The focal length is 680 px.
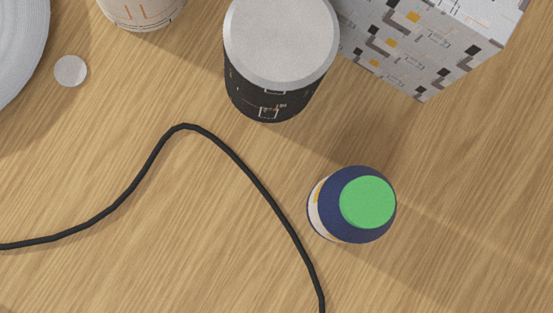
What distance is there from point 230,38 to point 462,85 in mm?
212

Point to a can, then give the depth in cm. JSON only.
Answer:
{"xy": [277, 55], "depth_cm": 37.5}

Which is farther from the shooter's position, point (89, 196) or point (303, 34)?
point (89, 196)

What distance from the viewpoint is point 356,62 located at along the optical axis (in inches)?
19.66

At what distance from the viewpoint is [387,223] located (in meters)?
0.409

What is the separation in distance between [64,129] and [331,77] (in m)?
0.197

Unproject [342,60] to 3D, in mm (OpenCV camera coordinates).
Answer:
(49, -71, 503)

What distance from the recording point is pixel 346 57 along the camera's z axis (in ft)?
1.643

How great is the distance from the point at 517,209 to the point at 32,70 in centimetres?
36.2

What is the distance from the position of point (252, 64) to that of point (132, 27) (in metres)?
0.145

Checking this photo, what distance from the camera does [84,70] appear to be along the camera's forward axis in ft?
1.599

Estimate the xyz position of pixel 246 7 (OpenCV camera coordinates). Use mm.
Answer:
(-17, -83, 377)

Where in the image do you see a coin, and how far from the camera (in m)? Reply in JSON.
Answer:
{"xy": [70, 71], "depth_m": 0.487}

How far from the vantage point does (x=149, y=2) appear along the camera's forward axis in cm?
43.4

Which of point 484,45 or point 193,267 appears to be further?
point 193,267

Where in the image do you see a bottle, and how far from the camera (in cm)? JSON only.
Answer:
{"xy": [352, 205], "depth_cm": 38.4}

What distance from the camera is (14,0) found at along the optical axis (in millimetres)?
482

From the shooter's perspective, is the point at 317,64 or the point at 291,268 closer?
the point at 317,64

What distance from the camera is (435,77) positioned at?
0.440 metres

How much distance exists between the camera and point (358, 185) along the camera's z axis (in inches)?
15.16
